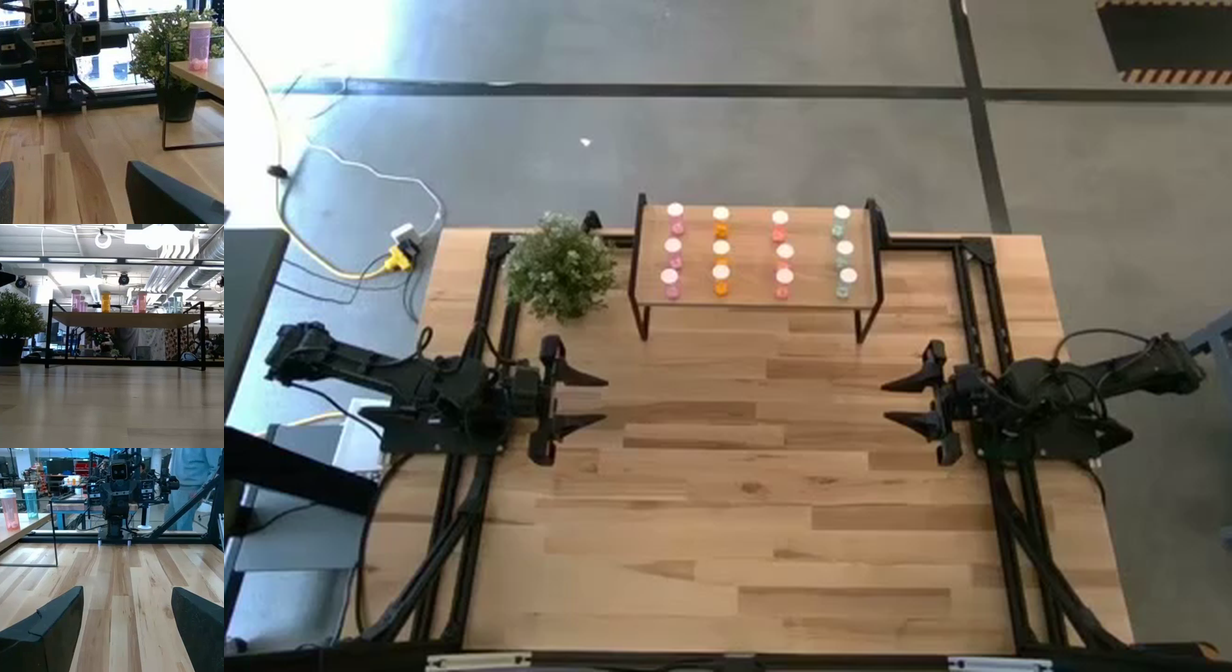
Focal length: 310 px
So how far away from us is the surface at x=168, y=195 in this picture in cm? A rough figure will do. Tell me briefly.
Depth: 8cm.

So how far away from us is the surface at x=108, y=38 in this picture in cm? A rough figure will do. Tell me briefly.
Depth: 113cm.

So how far away from us is the surface at x=131, y=1 in this picture in cm? A rough figure will do. Tell me briefly.
Depth: 339cm.

So how far away from us is the surface at x=18, y=35 in this picture in cm? A rough figure will do. Tell me briefly.
Depth: 54cm.

So how far away from us is the surface at x=113, y=149 in this picture in cm? A rough figure will do. Tell me briefly.
Depth: 56cm.

So how far away from us is the surface at x=3, y=143 in this picture in cm? A rough figure will do. Tell me briefly.
Depth: 59cm.

Estimate depth: the surface at x=223, y=2. Answer in cm. A rough figure will do. Answer in a sentence.
Its depth is about 236cm.

How far is it from the surface at x=131, y=1 over to the surface at x=113, y=149 in cm? A rough figure will do. Answer in a sentence.
My estimate is 308cm.

